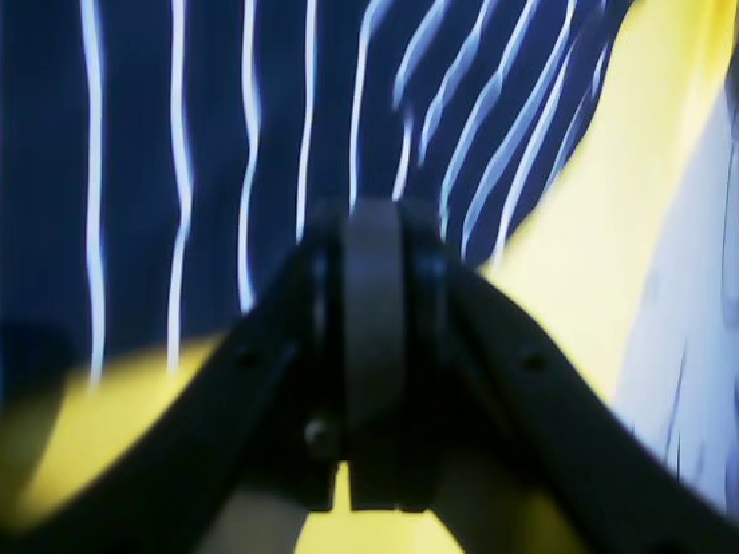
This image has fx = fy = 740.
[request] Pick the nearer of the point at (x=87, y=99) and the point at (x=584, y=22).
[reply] The point at (x=87, y=99).
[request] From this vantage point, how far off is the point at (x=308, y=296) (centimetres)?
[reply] 10 cm.
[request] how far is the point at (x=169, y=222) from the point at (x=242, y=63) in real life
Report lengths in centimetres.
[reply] 6 cm.
